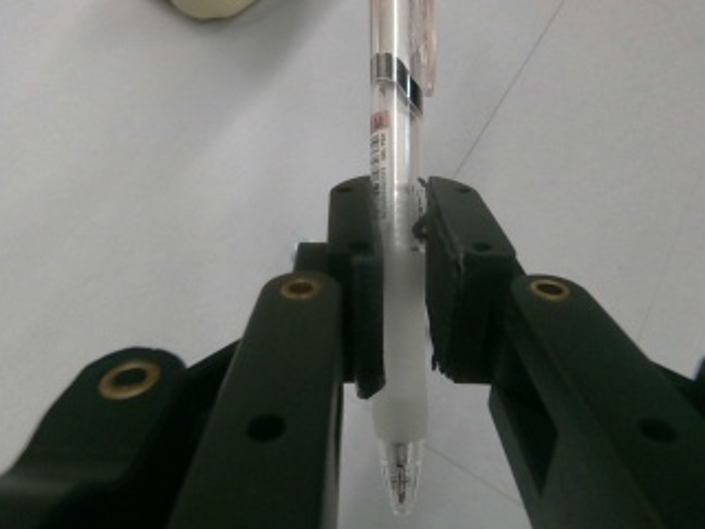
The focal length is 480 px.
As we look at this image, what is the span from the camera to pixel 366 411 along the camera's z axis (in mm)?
165

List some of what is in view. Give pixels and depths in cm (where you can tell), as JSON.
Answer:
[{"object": "cup", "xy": [210, 7]}, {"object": "pen", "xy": [397, 199], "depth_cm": 9.3}]

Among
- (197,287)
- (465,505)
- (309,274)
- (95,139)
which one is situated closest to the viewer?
(309,274)

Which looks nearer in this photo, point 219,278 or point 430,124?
point 219,278

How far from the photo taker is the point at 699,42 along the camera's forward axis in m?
0.231

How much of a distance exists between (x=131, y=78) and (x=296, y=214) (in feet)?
0.332

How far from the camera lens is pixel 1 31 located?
222 mm

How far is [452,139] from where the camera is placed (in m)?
0.206

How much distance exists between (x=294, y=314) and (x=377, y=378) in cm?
2.3

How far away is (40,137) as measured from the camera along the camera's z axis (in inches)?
7.95

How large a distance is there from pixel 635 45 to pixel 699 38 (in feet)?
0.115

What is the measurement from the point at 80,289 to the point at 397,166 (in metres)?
0.141

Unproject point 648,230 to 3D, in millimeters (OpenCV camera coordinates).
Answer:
(122, -14, 193)

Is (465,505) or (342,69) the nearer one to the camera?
(465,505)

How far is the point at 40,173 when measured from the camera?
7.71 inches

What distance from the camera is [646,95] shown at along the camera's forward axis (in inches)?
8.59

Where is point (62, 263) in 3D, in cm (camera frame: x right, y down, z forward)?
(-10.9, 0.0, 18.2)

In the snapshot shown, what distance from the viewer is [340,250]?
80mm
